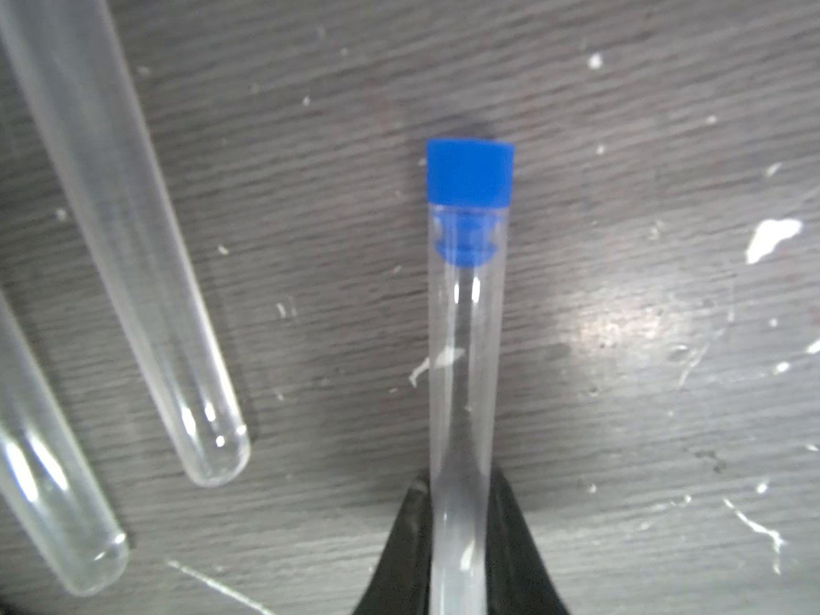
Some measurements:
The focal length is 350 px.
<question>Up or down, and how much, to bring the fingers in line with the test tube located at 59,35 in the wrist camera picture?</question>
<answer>Nudge it 3.9 inches up.</answer>
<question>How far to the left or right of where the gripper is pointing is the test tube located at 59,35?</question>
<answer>About 2.8 inches left, I think.</answer>
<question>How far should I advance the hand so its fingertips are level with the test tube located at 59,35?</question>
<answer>Roughly 0.6 inches ahead of the tips.</answer>
